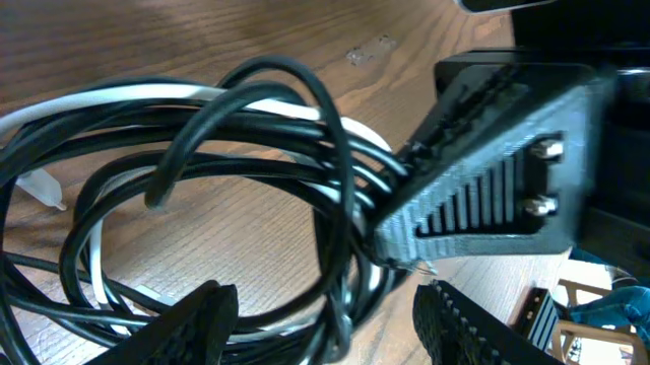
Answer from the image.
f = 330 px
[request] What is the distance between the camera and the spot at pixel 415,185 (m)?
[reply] 0.097
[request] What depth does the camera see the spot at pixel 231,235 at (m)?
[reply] 0.233
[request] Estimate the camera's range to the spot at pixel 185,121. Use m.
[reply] 0.089
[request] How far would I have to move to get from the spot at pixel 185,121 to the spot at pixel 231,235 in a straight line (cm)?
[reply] 15.7
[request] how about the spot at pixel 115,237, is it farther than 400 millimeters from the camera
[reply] No
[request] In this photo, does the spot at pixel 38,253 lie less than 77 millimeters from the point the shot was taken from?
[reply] No
